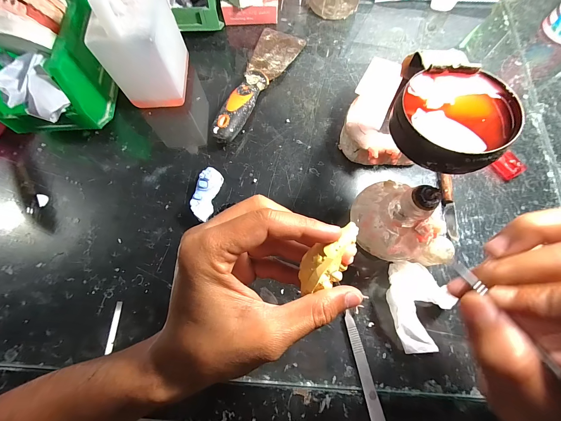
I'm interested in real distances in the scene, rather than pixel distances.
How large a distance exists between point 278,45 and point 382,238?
0.305 metres

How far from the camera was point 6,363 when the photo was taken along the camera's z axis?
242 mm

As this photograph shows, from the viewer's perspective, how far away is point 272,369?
23.9 cm

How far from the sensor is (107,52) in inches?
10.13

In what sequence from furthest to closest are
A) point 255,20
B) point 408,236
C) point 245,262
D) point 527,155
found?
1. point 255,20
2. point 527,155
3. point 408,236
4. point 245,262

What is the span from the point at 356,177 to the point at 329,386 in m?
0.218

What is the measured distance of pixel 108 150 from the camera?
311 mm

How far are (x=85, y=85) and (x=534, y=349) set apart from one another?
427mm

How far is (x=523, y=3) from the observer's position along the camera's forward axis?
38.1 centimetres

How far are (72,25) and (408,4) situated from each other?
448mm

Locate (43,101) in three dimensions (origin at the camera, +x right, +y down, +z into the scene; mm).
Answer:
(-243, -112, 257)

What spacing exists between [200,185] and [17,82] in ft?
0.708

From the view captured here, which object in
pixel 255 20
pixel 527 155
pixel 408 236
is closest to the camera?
pixel 408 236

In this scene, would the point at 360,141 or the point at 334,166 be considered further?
the point at 334,166

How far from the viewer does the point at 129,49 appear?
255 millimetres

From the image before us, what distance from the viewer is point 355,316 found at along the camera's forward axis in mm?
253

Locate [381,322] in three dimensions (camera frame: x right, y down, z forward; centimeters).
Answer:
(10.8, 12.0, 26.7)

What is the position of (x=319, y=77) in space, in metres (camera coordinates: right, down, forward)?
(0.053, -0.184, 0.346)

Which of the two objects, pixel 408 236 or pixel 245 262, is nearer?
pixel 245 262

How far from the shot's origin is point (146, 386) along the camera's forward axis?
14.8 centimetres

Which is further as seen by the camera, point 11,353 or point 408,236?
point 11,353

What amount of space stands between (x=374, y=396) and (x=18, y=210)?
433 mm

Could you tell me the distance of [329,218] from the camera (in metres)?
0.283
